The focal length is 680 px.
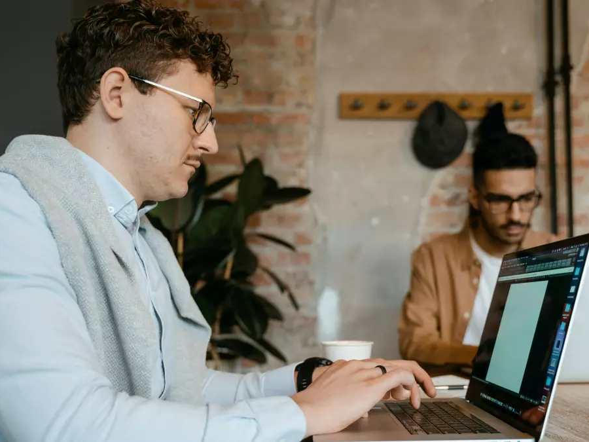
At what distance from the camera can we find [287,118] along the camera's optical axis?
11.3 ft

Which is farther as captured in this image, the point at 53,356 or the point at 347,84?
the point at 347,84

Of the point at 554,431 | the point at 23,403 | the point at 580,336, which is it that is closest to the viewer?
the point at 23,403

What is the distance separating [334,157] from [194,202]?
2.83 feet

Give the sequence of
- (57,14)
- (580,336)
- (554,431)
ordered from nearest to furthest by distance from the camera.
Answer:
(554,431) < (580,336) < (57,14)

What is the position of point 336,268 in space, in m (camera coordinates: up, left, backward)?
(-0.24, -0.21, -3.44)

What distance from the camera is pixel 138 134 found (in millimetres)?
1306

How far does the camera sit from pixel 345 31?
350 cm

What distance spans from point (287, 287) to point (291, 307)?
0.16m

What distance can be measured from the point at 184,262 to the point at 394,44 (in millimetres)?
1589

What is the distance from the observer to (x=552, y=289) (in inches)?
41.5

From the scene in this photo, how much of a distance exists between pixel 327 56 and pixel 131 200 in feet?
7.68

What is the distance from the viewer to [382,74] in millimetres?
3490

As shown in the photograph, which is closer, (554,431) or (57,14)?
(554,431)

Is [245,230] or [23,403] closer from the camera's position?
[23,403]

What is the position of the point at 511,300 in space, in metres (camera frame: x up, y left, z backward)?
(-0.15, -0.40, -1.24)

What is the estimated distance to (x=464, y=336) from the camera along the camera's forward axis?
2.81 meters

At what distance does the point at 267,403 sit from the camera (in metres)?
0.93

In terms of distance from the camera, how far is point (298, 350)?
3.42 m

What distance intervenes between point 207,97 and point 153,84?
0.12 m

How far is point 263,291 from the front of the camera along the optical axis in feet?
11.2

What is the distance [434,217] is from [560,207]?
66cm

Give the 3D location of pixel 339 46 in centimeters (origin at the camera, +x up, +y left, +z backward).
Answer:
(90, -23, -349)
